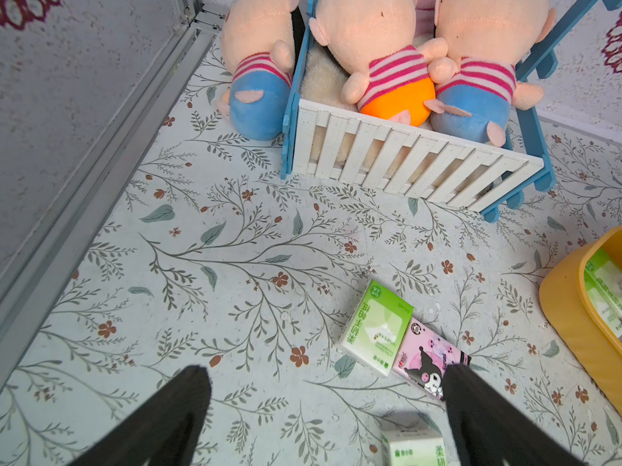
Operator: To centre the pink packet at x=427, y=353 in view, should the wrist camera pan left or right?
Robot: right
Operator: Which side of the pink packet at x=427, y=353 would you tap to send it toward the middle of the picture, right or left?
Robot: right
